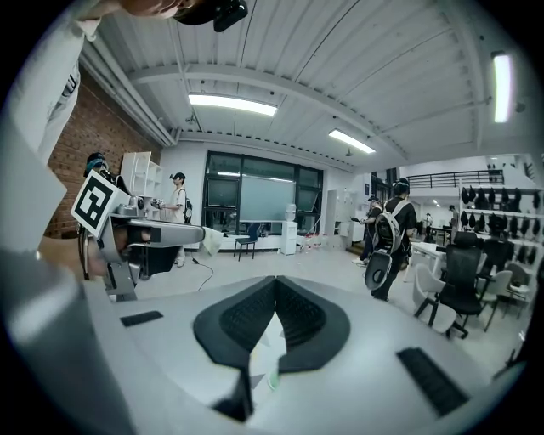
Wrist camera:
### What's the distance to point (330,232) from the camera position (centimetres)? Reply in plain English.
The distance between the lens and point (330,232) is 367.6 cm.

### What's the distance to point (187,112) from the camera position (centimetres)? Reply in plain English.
The distance between the lens and point (187,112) is 179.5 cm.

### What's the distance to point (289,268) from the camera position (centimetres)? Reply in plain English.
The distance between the lens and point (289,268) is 248.3 cm.

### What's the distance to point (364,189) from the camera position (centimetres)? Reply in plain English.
The distance between the lens and point (364,189) is 436.5 cm.

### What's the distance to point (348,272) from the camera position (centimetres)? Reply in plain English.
The distance between the lens and point (348,272) is 230.6 cm.

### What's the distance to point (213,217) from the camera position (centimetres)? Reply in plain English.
The distance between the lens and point (213,217) is 324.6 cm.

